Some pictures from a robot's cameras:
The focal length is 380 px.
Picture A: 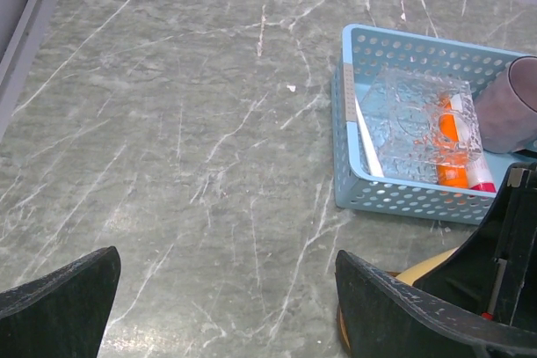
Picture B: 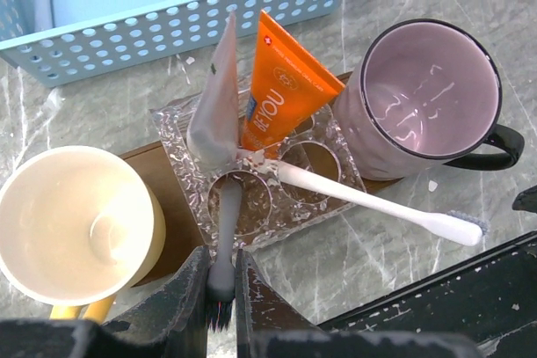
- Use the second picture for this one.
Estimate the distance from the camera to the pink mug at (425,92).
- The depth is 28.5 centimetres.
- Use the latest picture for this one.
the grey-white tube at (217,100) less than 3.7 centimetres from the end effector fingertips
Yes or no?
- No.
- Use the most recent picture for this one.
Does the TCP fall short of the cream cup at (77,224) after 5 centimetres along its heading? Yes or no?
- Yes.
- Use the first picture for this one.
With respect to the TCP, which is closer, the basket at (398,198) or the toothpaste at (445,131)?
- Nearer: the basket
